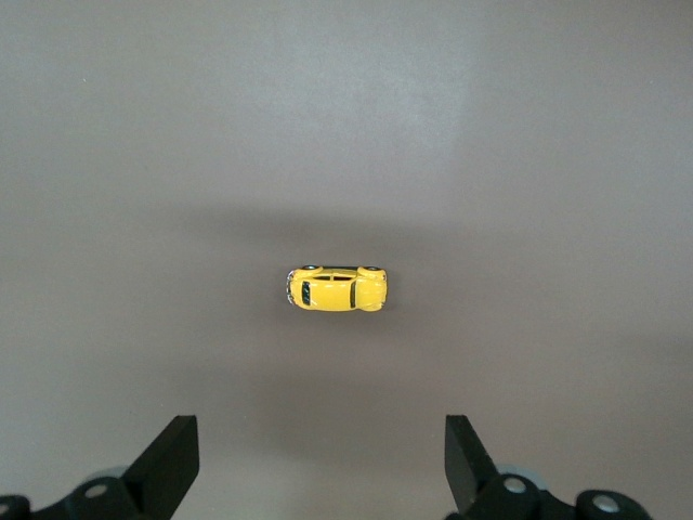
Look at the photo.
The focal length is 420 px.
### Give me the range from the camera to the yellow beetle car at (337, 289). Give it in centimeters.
43.8 cm

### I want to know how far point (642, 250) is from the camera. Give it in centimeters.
46.7 cm

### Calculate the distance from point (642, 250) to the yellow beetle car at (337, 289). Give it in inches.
13.6 in

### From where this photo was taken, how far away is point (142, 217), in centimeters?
45.6 cm

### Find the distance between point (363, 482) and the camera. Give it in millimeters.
545 mm

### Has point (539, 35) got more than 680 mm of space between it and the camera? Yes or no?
no

